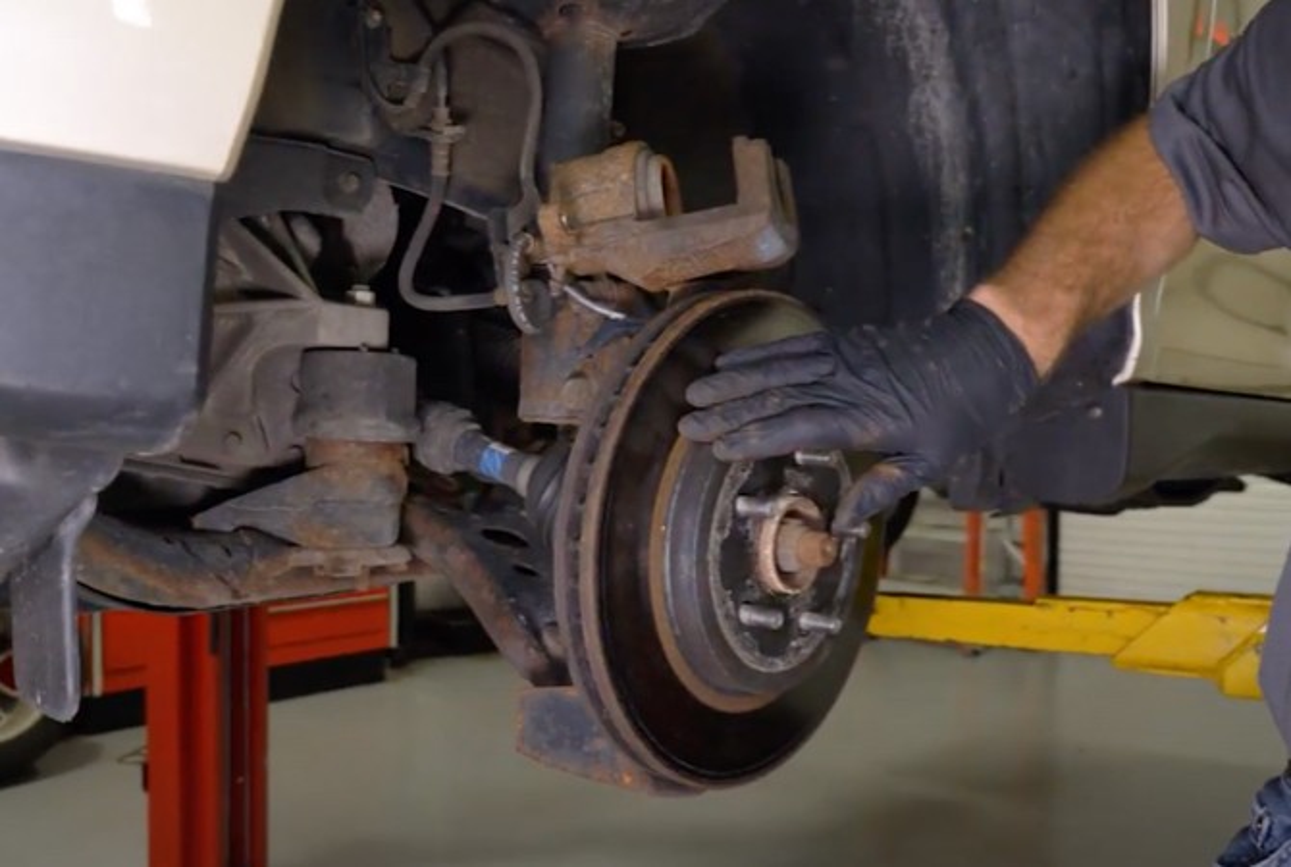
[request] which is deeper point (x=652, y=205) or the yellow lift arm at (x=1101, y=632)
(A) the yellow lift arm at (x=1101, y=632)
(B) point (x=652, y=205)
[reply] A
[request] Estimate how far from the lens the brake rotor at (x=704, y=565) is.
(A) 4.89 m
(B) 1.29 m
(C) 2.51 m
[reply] B
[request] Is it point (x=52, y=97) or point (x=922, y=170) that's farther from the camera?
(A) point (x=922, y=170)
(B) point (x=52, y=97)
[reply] A
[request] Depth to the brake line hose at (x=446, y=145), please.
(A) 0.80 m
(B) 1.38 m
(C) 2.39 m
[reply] B
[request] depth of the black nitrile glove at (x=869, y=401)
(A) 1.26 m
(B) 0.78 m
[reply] A
